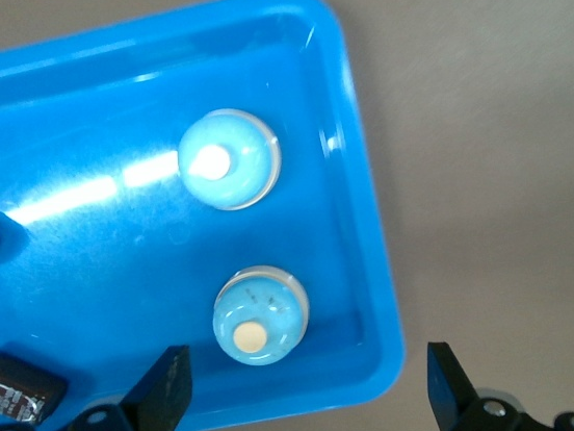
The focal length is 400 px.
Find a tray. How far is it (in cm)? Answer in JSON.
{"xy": [116, 264], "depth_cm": 28.6}
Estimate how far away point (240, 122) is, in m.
0.247
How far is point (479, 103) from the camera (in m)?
0.266
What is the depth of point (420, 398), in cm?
29.6
